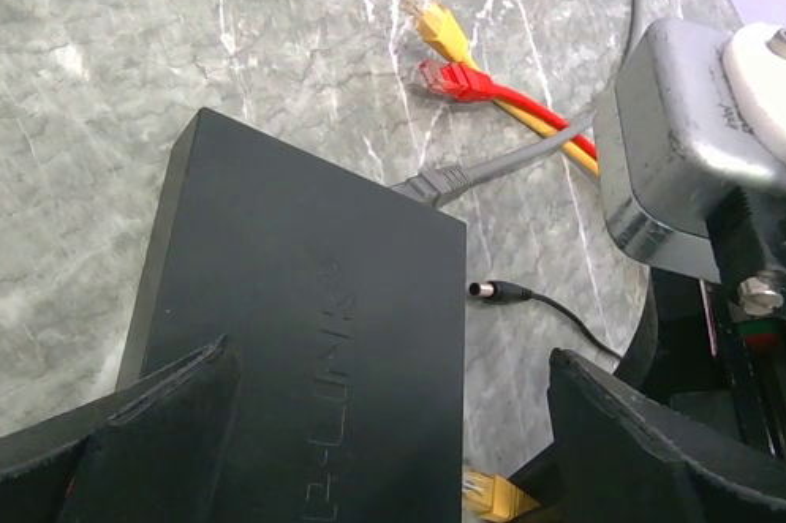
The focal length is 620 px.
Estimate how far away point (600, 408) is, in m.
0.110
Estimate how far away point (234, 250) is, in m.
0.164
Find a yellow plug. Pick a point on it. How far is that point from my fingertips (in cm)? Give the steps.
Where the fingertips would meet: at (390, 360), depth ≈ 14.9 cm
Yellow plug: at (492, 496), depth ≈ 20.7 cm
Forward = object depth - fingertip depth = 20.7 - 14.9 = 5.8 cm
Right of the fingertips ≈ 3.2 cm
Down from the fingertips ≈ 5.3 cm
Distance = √(forward² + right² + down²) = √(5.8² + 3.2² + 5.3²) = 8.5 cm
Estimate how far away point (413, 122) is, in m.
0.261
